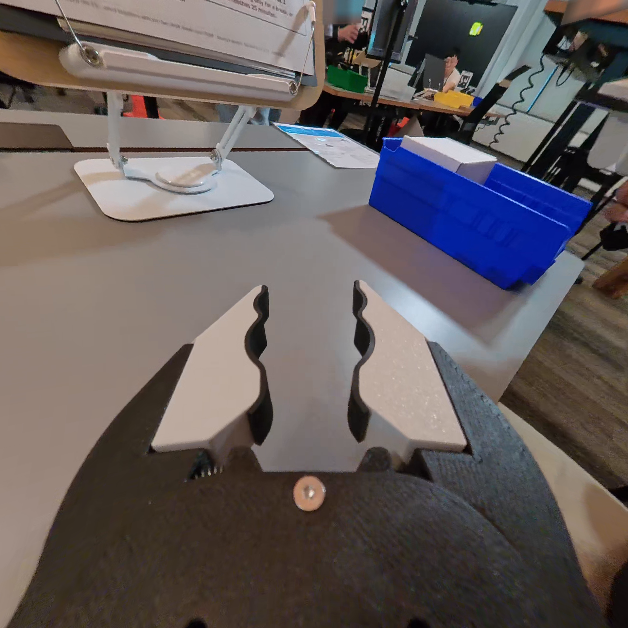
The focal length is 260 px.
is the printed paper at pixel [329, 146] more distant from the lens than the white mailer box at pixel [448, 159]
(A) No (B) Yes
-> (B) Yes
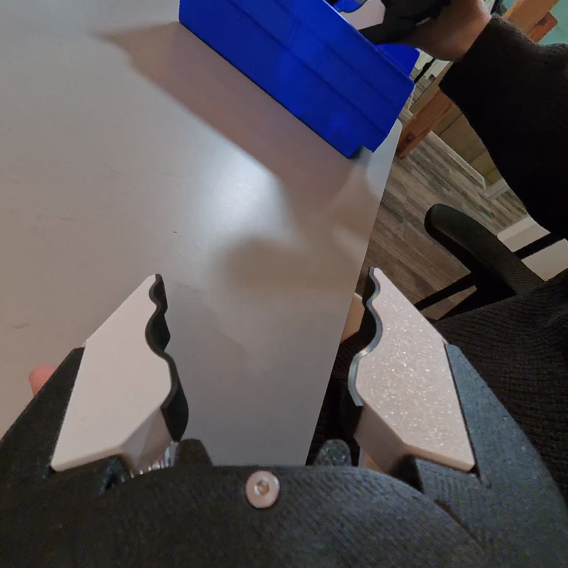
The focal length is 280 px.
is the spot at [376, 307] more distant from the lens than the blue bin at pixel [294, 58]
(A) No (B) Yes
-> (A) No
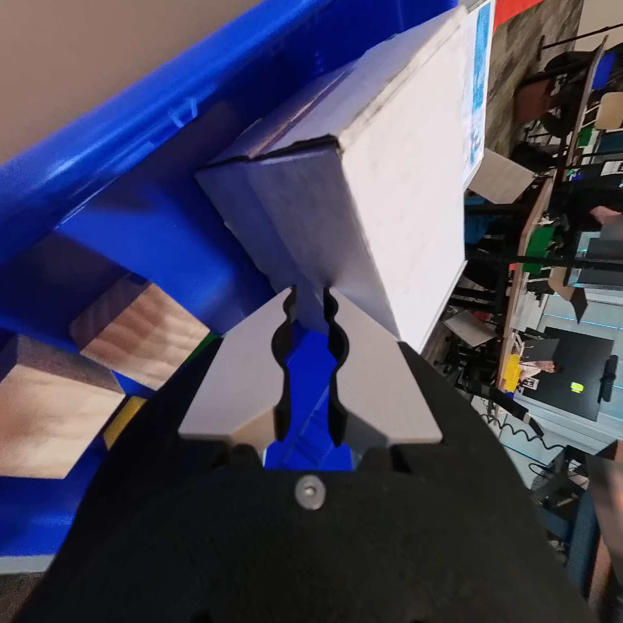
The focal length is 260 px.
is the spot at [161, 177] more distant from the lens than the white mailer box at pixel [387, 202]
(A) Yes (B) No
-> (A) Yes
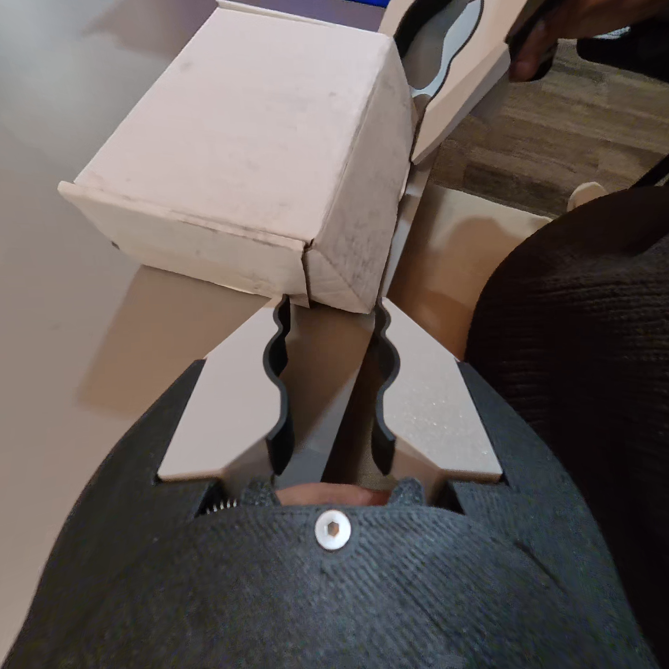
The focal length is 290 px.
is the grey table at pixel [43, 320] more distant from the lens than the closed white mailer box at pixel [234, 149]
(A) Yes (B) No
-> (A) Yes
